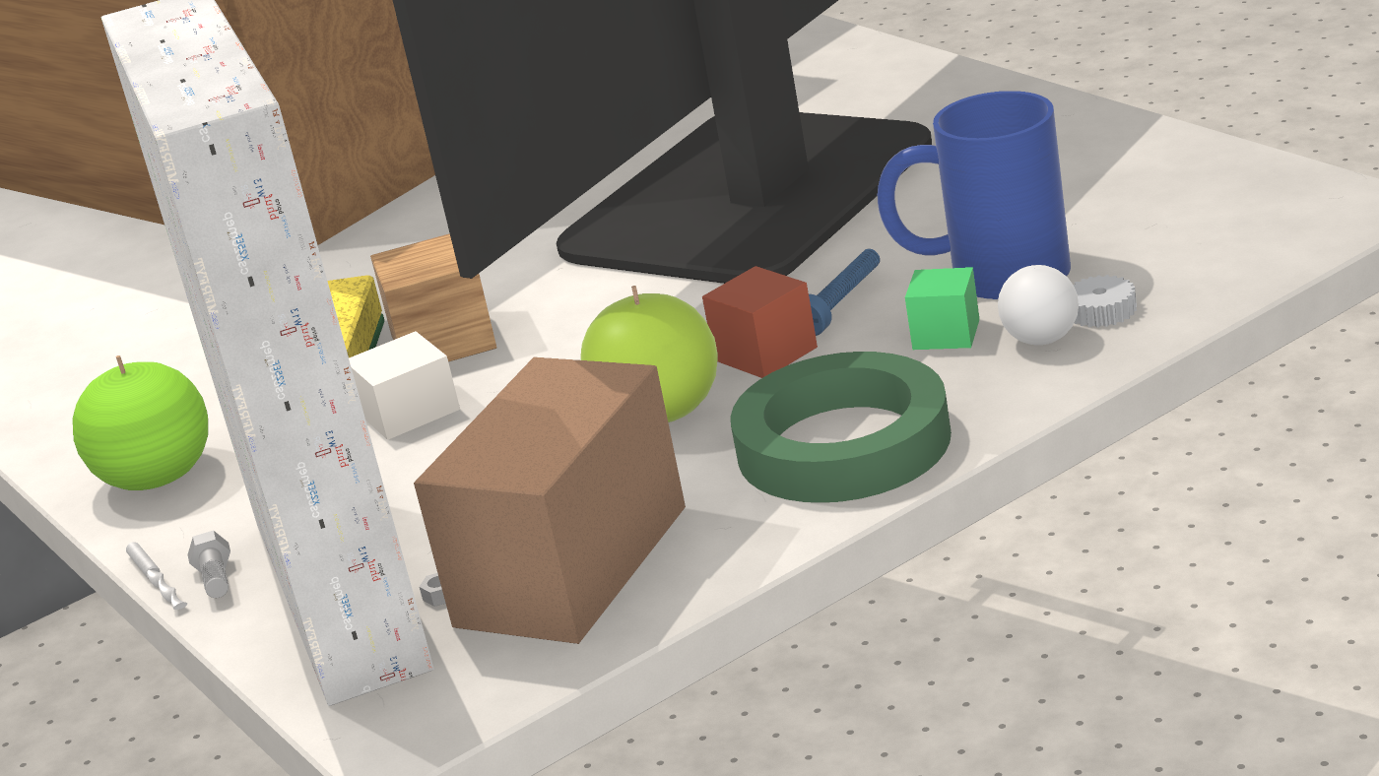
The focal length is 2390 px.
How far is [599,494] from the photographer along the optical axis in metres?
1.12

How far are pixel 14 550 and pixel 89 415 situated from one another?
1.51 metres

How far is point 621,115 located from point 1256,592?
1.23m

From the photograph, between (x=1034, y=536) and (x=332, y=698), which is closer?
(x=332, y=698)

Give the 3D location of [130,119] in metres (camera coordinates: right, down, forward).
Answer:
(-0.378, -0.181, 1.616)

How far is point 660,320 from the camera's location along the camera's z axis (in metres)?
1.25

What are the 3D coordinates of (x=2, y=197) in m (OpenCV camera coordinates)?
(-0.504, -0.140, 1.753)

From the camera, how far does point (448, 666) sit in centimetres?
111.6

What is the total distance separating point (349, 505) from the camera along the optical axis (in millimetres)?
1065

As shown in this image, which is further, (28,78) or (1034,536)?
(1034,536)

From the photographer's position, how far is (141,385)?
4.223 feet

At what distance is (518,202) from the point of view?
1318 millimetres

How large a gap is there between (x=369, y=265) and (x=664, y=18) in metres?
0.27

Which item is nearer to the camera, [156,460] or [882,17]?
[156,460]

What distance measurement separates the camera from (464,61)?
126.4 cm

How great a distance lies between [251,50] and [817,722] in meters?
1.07

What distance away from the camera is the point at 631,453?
3.763 ft

